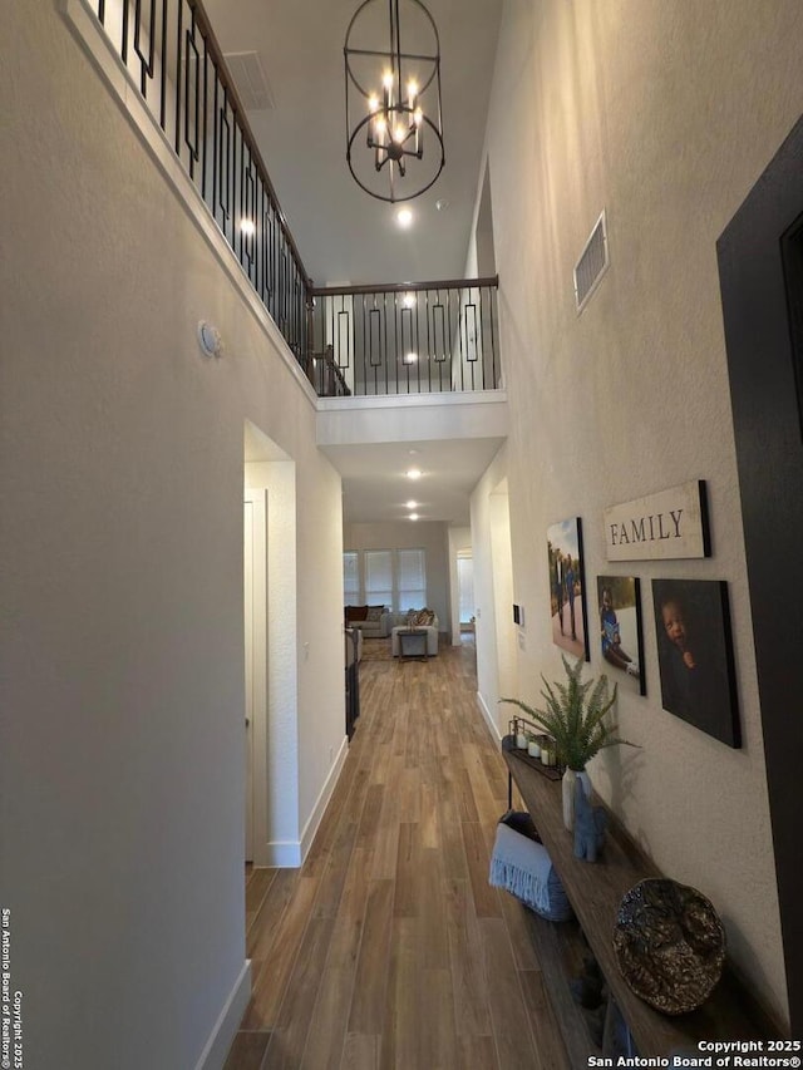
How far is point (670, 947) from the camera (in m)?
1.104
